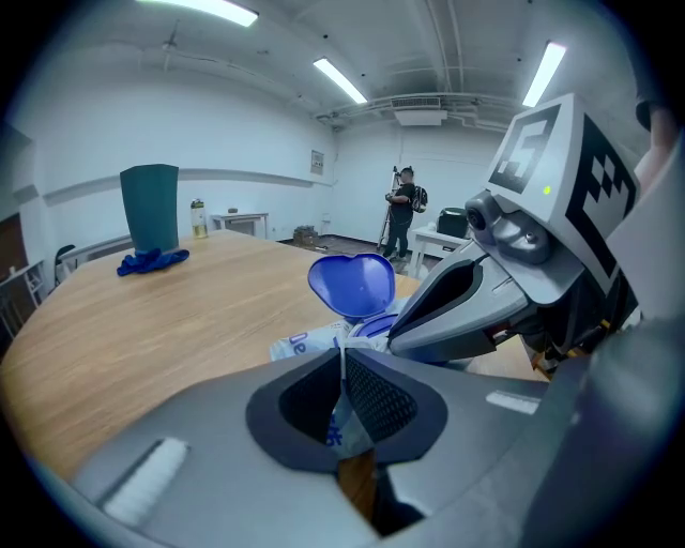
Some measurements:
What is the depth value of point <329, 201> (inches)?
169.4 in
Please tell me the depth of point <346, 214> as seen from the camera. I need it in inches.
162.9 in
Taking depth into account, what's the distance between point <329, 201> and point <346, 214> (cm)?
66.3 cm
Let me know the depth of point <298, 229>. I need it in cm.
362.9 cm
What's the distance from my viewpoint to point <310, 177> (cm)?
352.2 cm
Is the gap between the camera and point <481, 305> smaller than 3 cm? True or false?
false
